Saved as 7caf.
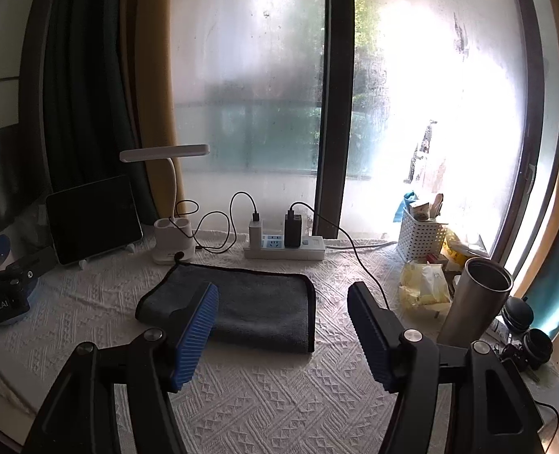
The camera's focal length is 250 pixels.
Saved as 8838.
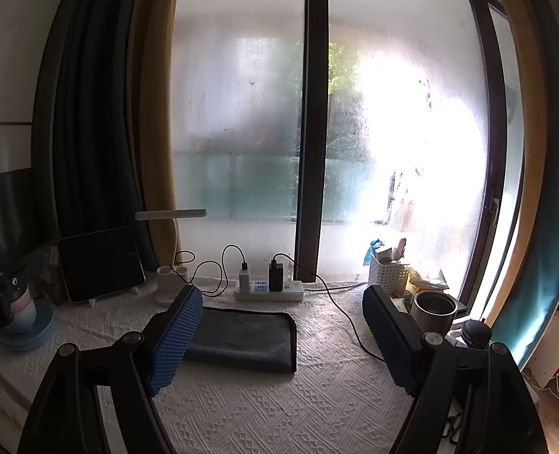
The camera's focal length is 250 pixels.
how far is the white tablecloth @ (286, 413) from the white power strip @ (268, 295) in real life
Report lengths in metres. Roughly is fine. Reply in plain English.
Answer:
The distance from the white power strip @ (268, 295) to the white tablecloth @ (286, 413) is 0.36 m.
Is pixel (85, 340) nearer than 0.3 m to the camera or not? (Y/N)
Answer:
N
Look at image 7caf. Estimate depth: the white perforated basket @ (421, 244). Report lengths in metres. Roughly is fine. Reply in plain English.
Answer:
Seen from the camera, the white perforated basket @ (421, 244) lies at a depth of 0.52 m.
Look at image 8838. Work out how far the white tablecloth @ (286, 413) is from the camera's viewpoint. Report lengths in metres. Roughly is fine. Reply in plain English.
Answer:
The depth of the white tablecloth @ (286, 413) is 0.33 m.
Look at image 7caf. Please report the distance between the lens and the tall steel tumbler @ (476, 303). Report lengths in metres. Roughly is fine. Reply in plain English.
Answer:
The camera sees the tall steel tumbler @ (476, 303) at a depth of 0.25 m.
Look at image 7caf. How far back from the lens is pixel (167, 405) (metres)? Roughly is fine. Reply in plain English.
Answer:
Seen from the camera, pixel (167, 405) lies at a depth of 0.05 m.
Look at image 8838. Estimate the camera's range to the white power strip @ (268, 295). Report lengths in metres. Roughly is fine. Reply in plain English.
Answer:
The distance from the camera to the white power strip @ (268, 295) comes out to 0.67 m.
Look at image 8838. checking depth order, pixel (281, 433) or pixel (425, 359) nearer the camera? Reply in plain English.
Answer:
Measured from the camera, the closer of pixel (281, 433) and pixel (425, 359) is pixel (425, 359).
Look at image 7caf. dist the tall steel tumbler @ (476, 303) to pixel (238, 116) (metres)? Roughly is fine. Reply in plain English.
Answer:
distance from the tall steel tumbler @ (476, 303) to pixel (238, 116) is roughly 0.70 m
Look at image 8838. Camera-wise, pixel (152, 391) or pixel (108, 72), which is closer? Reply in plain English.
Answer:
Comparing how far pixel (152, 391) and pixel (108, 72) are from the camera, the nearer is pixel (152, 391).
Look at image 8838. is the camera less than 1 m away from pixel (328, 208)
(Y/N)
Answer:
Y
